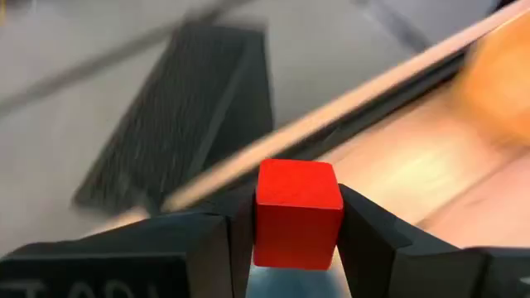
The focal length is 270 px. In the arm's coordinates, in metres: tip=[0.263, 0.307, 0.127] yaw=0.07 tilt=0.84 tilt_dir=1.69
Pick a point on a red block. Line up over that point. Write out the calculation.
Red block: pixel (299, 199)
Spot straight below the gripper: (292, 198)
Error right in the image ≈ 0.002 m
Error up in the image ≈ -0.006 m
Image right, in the arm's axes = (cos(yaw), sin(yaw)) = (cos(0.07), sin(0.07)) = (0.998, 0.070)
Image up, in the arm's axes = (-sin(yaw), cos(yaw)) = (-0.070, 0.998)
Move = error right × image right + error up × image up = 0.002 × (0.998, 0.070) + (-0.006) × (-0.070, 0.998) = (0.002, -0.006) m
New position = tip + move = (0.263, 0.307) + (0.002, -0.006) = (0.265, 0.301) m
Distance to move = √(0.002² + (-0.006)²) = 0.006 m
Lined up before the move (within 0.02 m)? 0.006 < 0.02, so yes
